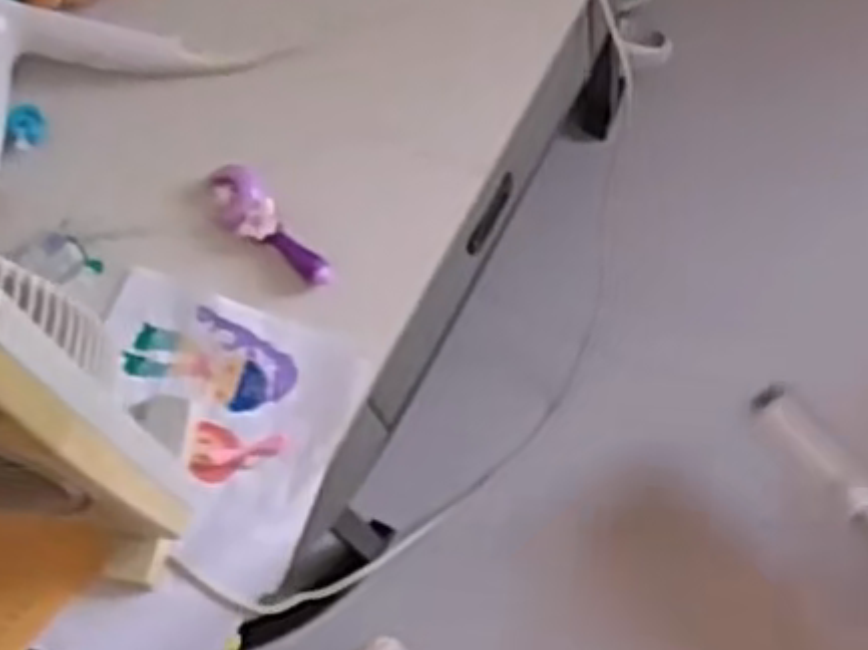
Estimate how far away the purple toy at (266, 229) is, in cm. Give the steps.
Edge pixels: (215, 171), (315, 288)
True size ≈ 12.0 cm
Apparent size = √((315 − 215)² + (288 − 171)²) = 154 px
Focal length ≈ 1280 px
Distance from the camera = focal length × true size ÷ apparent size = 1280 × 12.0 ÷ 154 = 99.7 cm
